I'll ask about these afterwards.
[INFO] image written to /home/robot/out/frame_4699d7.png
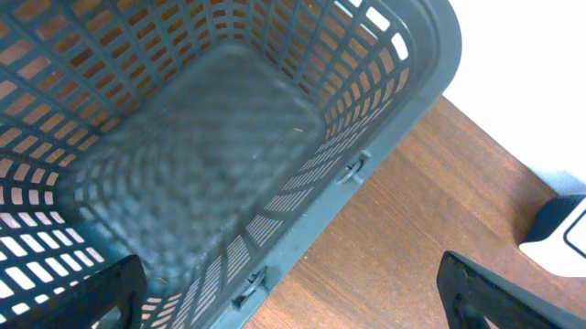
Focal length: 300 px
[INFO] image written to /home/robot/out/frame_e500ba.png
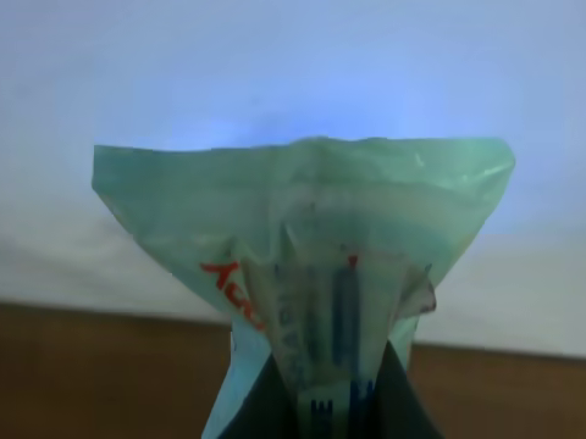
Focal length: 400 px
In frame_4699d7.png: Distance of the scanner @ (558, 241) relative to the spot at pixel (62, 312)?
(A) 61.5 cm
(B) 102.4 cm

A

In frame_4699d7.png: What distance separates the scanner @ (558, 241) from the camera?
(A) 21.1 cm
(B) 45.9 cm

B

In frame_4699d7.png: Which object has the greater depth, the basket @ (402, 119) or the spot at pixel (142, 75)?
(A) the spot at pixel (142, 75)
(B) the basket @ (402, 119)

A

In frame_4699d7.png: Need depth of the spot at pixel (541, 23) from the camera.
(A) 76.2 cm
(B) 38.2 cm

B

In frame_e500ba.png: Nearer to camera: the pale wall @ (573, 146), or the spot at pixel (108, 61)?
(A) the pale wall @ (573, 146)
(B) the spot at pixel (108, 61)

A

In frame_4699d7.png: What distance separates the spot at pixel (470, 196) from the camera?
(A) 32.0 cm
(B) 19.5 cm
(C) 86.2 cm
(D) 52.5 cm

D

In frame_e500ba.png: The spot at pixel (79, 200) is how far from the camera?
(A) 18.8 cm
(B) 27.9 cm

B

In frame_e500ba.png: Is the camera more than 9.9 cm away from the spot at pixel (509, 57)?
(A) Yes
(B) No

A

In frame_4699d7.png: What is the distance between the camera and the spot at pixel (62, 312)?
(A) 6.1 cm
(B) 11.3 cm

A

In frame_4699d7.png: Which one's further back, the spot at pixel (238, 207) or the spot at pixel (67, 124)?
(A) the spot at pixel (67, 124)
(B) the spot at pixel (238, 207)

B

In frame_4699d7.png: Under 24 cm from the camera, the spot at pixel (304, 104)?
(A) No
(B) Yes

A

